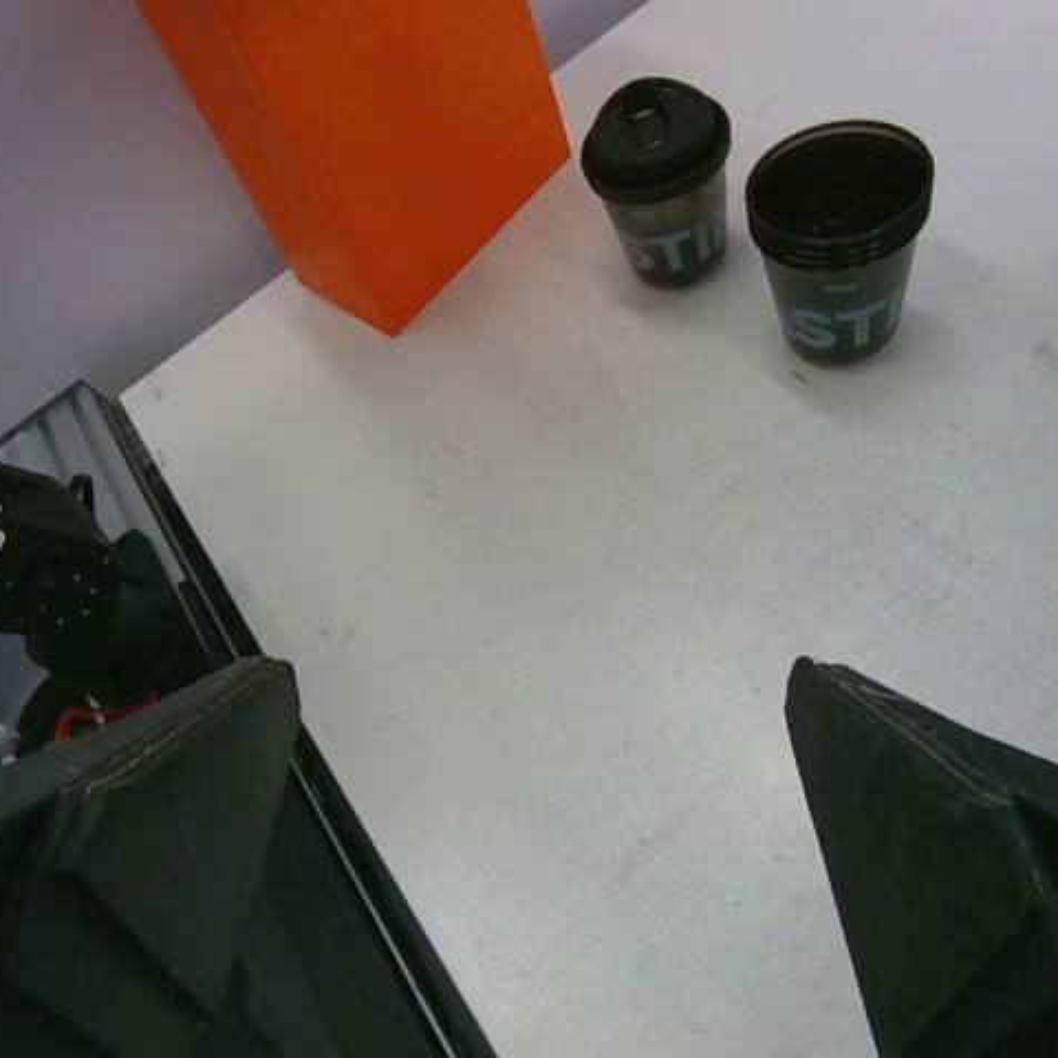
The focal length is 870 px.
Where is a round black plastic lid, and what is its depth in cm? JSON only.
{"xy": [660, 137], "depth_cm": 49.0}
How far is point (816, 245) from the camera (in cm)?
41.0
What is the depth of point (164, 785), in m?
0.10
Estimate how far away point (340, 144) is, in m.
0.52
